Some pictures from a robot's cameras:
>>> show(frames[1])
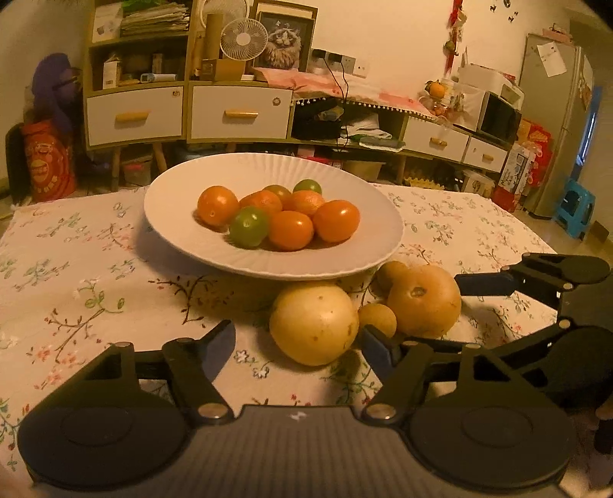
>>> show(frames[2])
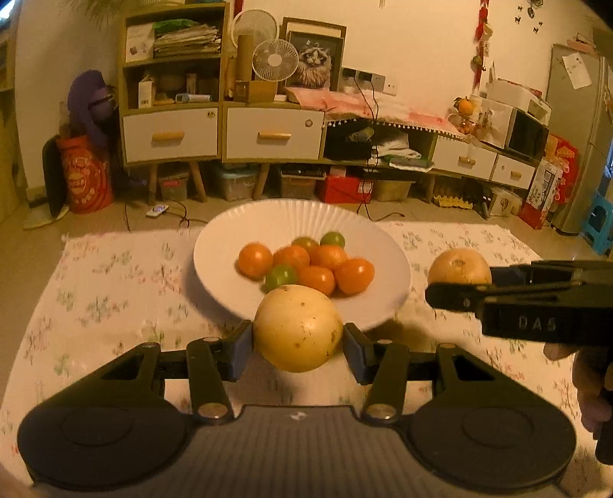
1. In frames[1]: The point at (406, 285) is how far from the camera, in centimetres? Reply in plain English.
17.3 cm from the camera.
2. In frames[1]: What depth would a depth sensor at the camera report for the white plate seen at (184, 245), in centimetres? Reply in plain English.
Approximately 15.5 cm.
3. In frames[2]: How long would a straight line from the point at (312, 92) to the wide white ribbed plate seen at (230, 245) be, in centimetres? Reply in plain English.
98.9 cm
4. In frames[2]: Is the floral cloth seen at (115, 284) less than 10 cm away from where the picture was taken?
no
